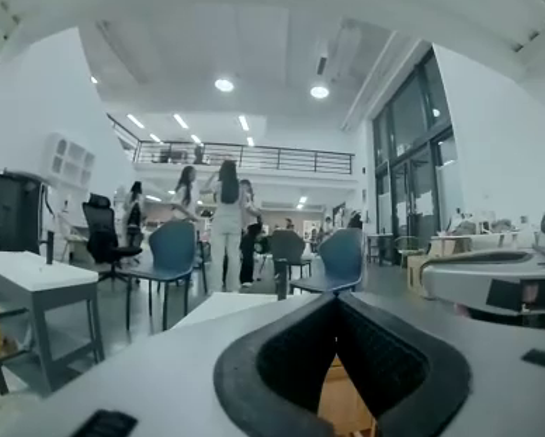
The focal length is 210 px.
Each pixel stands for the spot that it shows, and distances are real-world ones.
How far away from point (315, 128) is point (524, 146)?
19.435ft

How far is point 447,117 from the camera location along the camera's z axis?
2.54 metres

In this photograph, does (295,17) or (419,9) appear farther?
(295,17)

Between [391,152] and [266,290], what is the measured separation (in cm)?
447.0

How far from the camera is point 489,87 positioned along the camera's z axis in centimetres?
139.3

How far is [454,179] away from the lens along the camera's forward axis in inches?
101.71

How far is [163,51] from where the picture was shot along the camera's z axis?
4541 mm

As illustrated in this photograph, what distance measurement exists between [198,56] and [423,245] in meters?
7.01

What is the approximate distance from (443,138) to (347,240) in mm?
3107

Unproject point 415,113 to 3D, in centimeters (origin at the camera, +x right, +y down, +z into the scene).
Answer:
(308.1, -234.3, 360.6)

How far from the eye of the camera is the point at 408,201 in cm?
392.4

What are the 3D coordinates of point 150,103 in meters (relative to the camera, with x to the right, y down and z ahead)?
(-4.256, -3.612, 6.391)

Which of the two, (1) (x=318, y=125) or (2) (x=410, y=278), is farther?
(1) (x=318, y=125)

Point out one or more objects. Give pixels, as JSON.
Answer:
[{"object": "cabinet", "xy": [342, 411]}]

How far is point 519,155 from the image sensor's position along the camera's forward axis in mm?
1198

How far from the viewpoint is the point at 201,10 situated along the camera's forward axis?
3367 millimetres

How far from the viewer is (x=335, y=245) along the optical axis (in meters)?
1.71

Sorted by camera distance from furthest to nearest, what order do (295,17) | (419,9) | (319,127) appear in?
(319,127) > (295,17) > (419,9)
